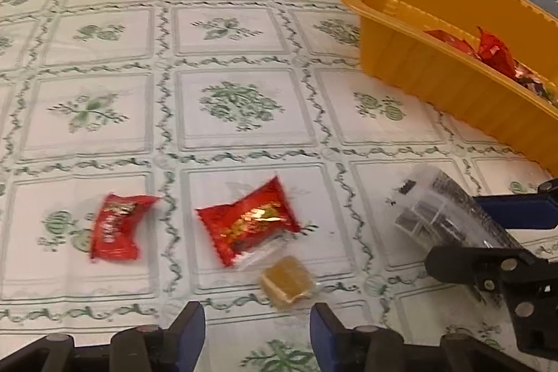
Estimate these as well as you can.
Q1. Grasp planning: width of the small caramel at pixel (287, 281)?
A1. The small caramel at pixel (287, 281) has a width of 22 millimetres.

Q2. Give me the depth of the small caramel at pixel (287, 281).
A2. Judging by eye, the small caramel at pixel (287, 281) is 187 millimetres from the camera.

